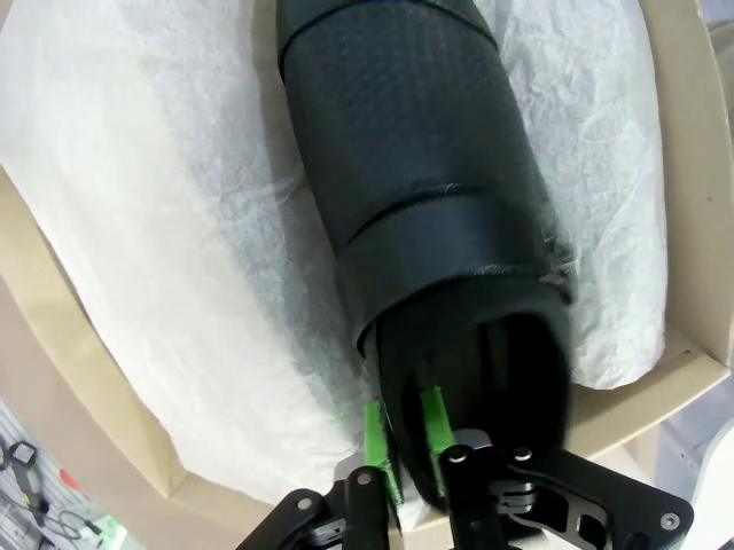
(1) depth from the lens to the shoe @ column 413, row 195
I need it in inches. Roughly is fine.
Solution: 4 in
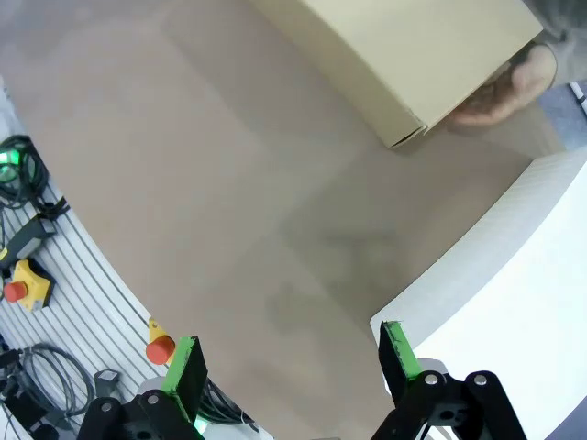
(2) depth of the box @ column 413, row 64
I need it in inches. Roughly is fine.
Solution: 10 in
